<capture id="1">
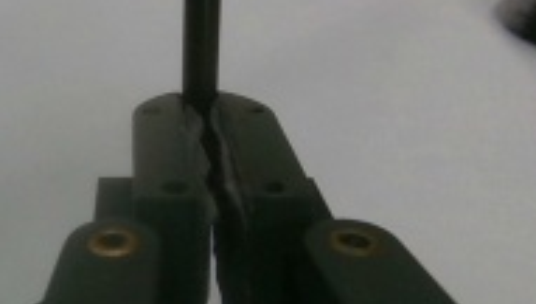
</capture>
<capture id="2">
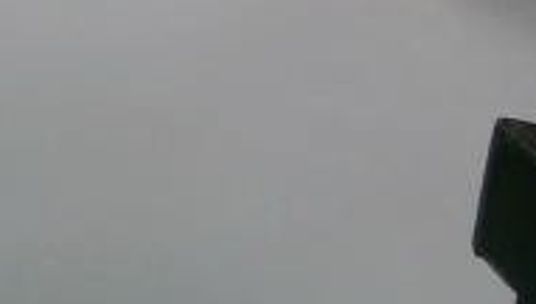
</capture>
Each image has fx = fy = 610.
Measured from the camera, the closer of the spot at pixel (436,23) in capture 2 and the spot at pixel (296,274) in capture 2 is the spot at pixel (296,274) in capture 2.
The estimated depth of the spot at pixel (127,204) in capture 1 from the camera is 3.3 inches.
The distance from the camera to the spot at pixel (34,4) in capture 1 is 8.0 inches.
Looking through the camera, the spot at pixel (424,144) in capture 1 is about 8.8 inches away.
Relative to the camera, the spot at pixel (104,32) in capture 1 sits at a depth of 8.1 inches.
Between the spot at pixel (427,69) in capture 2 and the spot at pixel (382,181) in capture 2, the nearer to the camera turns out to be the spot at pixel (382,181) in capture 2.
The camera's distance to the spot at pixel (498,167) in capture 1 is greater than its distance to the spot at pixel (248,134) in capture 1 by 5.3 inches.
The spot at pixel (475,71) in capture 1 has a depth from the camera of 9.8 inches.
